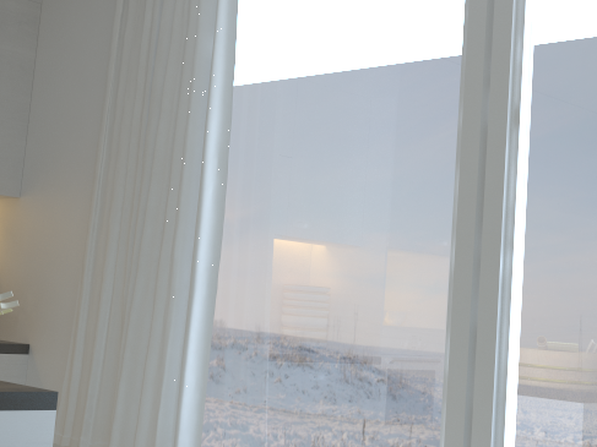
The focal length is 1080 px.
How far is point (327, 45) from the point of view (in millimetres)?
3537

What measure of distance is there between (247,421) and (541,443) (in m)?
1.12

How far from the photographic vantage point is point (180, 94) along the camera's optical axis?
3.76 m

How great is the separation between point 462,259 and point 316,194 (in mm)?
648

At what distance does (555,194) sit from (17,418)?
4.83ft

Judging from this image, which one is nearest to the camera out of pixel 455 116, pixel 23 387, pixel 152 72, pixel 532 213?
pixel 23 387

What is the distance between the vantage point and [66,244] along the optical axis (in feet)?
14.1

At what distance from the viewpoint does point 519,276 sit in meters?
2.93

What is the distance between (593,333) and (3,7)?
2.93 metres

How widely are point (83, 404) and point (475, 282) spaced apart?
1.66m

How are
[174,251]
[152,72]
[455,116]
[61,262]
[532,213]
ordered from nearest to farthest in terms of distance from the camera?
[532,213] → [455,116] → [174,251] → [152,72] → [61,262]

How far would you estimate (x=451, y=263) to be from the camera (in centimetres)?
307

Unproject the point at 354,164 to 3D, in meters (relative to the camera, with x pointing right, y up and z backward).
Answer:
(0.18, 0.19, -3.40)

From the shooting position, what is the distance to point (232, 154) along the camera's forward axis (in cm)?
381

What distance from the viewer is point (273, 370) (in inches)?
140

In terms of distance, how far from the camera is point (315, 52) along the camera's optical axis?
11.7ft

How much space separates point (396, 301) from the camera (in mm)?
3219

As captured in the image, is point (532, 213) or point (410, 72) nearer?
point (532, 213)

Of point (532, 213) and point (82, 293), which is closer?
point (532, 213)

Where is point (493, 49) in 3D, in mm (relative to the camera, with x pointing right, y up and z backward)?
(548, 489, -3025)

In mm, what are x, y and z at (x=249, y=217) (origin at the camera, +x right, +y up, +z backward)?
(-167, 22, -3715)

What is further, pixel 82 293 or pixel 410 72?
pixel 82 293

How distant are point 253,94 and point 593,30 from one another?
1.32m
